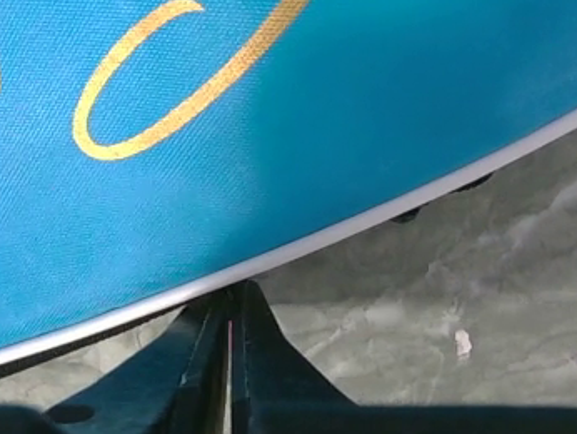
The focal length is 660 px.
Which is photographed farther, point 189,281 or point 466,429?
point 189,281

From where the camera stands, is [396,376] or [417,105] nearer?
[417,105]

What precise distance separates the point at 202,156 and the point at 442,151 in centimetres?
4.2

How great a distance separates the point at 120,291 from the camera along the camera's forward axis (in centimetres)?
13.0

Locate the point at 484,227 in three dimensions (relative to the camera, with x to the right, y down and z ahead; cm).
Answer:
(4.0, 0.2, 13.7)

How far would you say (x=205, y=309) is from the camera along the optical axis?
0.399 feet

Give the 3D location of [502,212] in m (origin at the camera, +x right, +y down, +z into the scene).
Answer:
(0.043, -0.001, 0.135)

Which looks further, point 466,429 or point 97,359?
point 97,359

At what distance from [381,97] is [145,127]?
41 mm

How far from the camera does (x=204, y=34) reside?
0.354ft

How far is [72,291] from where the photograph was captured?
0.130 meters

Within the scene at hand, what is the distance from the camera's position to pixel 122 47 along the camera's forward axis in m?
0.110

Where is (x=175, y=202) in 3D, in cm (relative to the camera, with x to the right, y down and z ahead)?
(-2.1, -0.3, 12.0)

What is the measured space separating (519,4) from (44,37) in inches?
3.07

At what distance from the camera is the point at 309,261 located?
14.6 centimetres

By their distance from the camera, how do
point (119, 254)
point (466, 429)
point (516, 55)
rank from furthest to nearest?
1. point (119, 254)
2. point (516, 55)
3. point (466, 429)

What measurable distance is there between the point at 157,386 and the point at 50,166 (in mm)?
54

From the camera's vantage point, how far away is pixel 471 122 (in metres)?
0.110

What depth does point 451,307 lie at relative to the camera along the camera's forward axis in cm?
14.8

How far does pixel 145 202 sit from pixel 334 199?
0.035 m

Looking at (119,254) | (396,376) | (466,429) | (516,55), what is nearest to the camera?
(466,429)

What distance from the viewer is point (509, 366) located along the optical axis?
0.506ft

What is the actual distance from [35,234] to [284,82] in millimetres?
57
